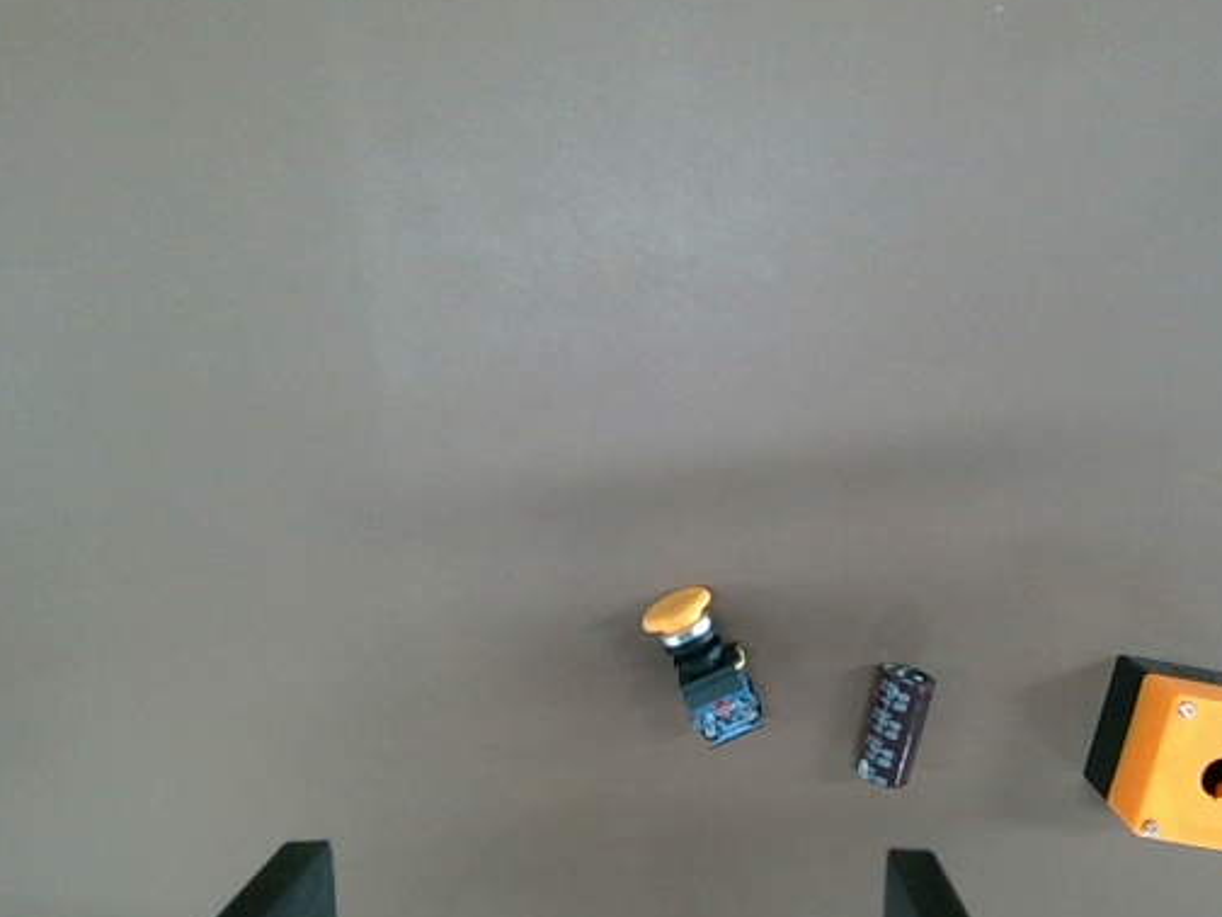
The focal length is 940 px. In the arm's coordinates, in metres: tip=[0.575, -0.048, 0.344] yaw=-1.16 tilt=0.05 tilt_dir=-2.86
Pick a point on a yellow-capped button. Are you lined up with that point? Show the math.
Yellow-capped button: at (701, 663)
Where the gripper would land: (658, 533)
Gap right in the picture: about 0.022 m
Gap up in the picture: about -0.064 m
Picture right, in the arm's axes = (cos(yaw), sin(yaw)) = (cos(-1.16), sin(-1.16)) = (0.399, -0.917)
Picture up, in the arm's axes = (-sin(yaw), cos(yaw)) = (0.917, 0.399)
Move = gap right * picture right + gap up * picture up = 0.022 * (0.399, -0.917) + (-0.064) * (0.917, 0.399) = (-0.050, -0.046) m
New position = tip + move = (0.575, -0.048) + (-0.050, -0.046) = (0.525, -0.094) m
Distance to move = sqrt((-0.050)^2 + (-0.046)^2) = 0.068 m
Lined up (within 0.02 m)? 0.068 >= 0.02, so no
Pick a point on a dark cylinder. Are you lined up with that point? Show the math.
Dark cylinder: at (898, 724)
Where the gripper would land: (658, 533)
Gap right in the picture: about 0.126 m
Gap up in the picture: about -0.099 m
Picture right, in the arm's axes = (cos(yaw), sin(yaw)) = (cos(-1.16), sin(-1.16)) = (0.399, -0.917)
Picture up, in the arm's axes = (-sin(yaw), cos(yaw)) = (0.917, 0.399)
Move = gap right * picture right + gap up * picture up = 0.126 * (0.399, -0.917) + (-0.099) * (0.917, 0.399) = (-0.041, -0.155) m
New position = tip + move = (0.575, -0.048) + (-0.041, -0.155) = (0.534, -0.203) m
Distance to move = sqrt((-0.041)^2 + (-0.155)^2) = 0.160 m
Lined up (within 0.02 m)? 0.160 >= 0.02, so no
